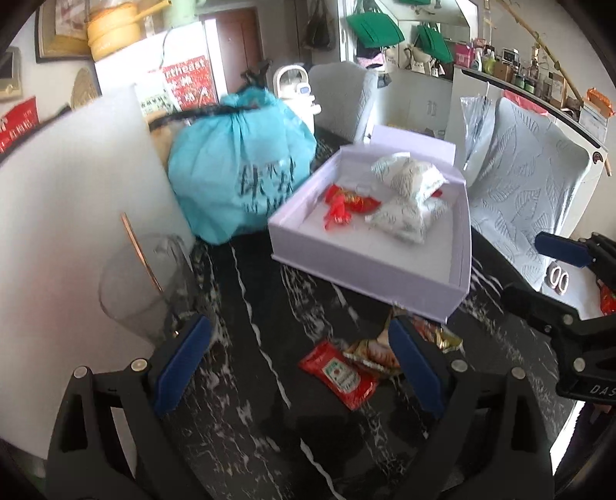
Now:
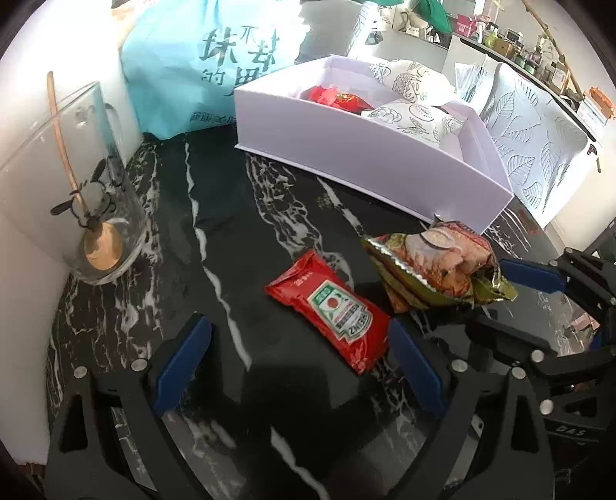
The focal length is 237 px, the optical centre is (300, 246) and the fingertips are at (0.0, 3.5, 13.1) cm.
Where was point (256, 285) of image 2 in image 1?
[292, 361]
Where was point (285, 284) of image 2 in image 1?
[309, 361]
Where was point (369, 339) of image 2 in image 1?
[358, 391]
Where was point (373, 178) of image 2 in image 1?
[369, 285]
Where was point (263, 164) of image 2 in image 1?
[292, 272]
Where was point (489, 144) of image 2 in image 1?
[466, 232]
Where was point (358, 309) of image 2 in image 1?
[351, 375]
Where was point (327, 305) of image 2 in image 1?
[333, 373]
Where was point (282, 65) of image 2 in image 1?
[300, 178]
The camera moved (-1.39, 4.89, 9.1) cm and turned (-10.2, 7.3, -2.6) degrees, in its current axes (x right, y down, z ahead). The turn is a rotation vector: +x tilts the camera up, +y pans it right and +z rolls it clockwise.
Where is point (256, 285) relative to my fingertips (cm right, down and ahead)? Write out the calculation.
Same point in image 1: (292, 361)
Lens distortion: too large to triangulate
Depth by eye ≈ 13.1 cm
Right of the camera = (x − centre x) × depth ÷ focal length = (256 − 300) × 13.1 ÷ 237 = -2.4 cm
Down from the camera = (y − centre y) × depth ÷ focal length = (285 − 246) × 13.1 ÷ 237 = 2.2 cm
Offset = (right, down, depth) − fingertips = (-2.4, 2.2, 13.1) − (0.0, 3.5, 13.1) = (-2.4, -1.3, 0.0) cm
Would closing now pinch that exact spot? maybe
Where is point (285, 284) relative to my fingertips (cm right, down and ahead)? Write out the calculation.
Same point in image 1: (309, 361)
Lens distortion: too large to triangulate
Depth by eye ≈ 12.5 cm
Right of the camera = (x − centre x) × depth ÷ focal length = (285 − 300) × 12.5 ÷ 237 = -0.8 cm
Down from the camera = (y − centre y) × depth ÷ focal length = (284 − 246) × 12.5 ÷ 237 = 2.0 cm
Offset = (right, down, depth) − fingertips = (-0.8, 2.0, 12.5) − (0.0, 3.5, 13.1) = (-0.8, -1.5, -0.6) cm
Would closing now pinch that exact spot? maybe
